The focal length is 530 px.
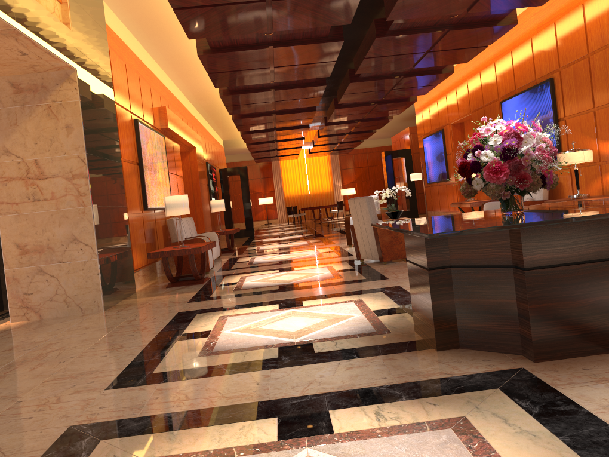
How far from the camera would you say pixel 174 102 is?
12.3m

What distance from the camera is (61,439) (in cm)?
248

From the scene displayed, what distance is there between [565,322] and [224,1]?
189 inches

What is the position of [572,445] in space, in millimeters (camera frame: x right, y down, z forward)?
(953, 771, 1912)

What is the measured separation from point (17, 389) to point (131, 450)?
59.8 inches

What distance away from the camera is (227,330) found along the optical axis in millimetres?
4373

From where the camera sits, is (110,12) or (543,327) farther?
(110,12)

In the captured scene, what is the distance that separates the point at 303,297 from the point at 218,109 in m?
12.0

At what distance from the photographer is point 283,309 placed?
4983 mm

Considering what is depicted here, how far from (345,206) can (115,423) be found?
28140 millimetres

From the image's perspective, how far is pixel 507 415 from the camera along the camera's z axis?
2.21 metres

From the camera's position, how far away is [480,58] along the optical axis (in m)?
11.6

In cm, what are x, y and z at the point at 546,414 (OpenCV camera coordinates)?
(98, 75, 218)

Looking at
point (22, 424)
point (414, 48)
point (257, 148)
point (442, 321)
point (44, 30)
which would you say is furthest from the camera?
point (257, 148)

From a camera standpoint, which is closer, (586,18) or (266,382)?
(266,382)

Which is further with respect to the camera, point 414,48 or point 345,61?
point 345,61

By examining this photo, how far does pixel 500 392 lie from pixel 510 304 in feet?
2.08

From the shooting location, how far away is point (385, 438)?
6.99ft

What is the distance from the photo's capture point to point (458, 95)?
1312 centimetres

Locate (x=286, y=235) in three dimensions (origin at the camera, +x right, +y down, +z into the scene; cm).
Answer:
(-59, 21, 1730)

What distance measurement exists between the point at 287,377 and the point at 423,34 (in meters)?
6.41

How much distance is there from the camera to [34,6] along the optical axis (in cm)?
491

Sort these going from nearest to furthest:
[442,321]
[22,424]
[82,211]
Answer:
1. [22,424]
2. [442,321]
3. [82,211]
